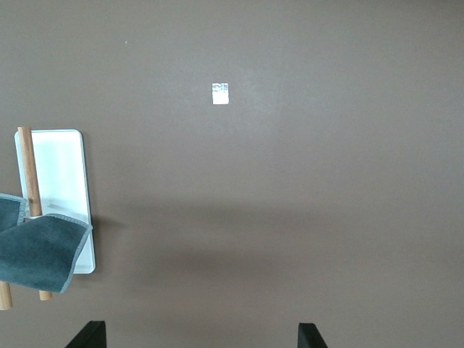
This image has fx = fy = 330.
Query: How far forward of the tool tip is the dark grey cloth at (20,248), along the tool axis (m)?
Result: 0.240 metres
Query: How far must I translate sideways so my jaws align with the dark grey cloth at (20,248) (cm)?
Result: Left by 24.6 centimetres
